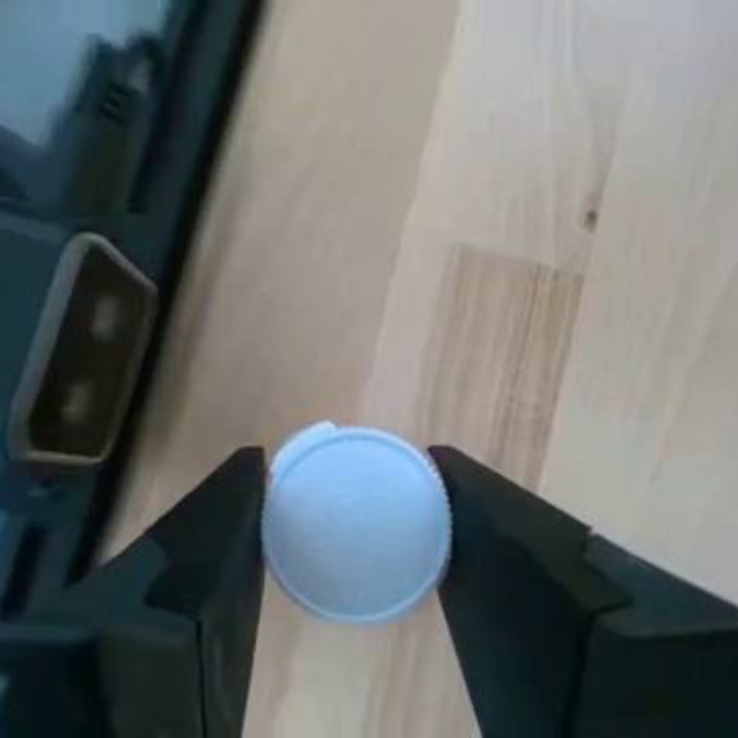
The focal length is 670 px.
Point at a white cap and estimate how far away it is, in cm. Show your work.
Position in the image: (355, 513)
Opposite edges: (344, 619), (370, 428)
Apparent size = sqrt((370 - 344)^2 + (619 - 428)^2) = 193 px
True size: about 2.6 cm
Distance = focal length * true size / apparent size = 670 * 2.6 / 193 = 9.0 cm
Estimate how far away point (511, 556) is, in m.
0.076
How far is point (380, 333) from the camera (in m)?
0.171
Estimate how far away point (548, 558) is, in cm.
6.9
